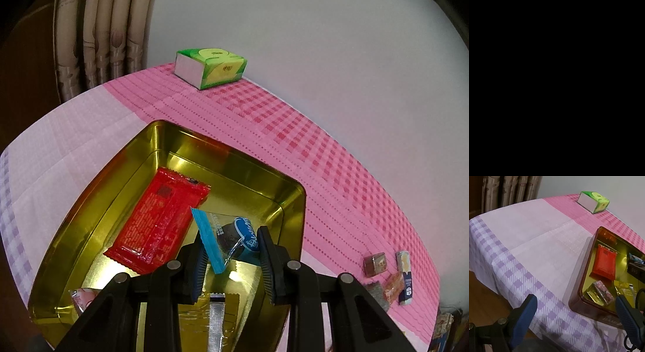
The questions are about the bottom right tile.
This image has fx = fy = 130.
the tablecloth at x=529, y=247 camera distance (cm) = 26.3
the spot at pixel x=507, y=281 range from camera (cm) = 20.4
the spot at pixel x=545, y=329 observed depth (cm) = 18.2
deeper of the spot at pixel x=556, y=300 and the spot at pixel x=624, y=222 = spot at pixel x=624, y=222
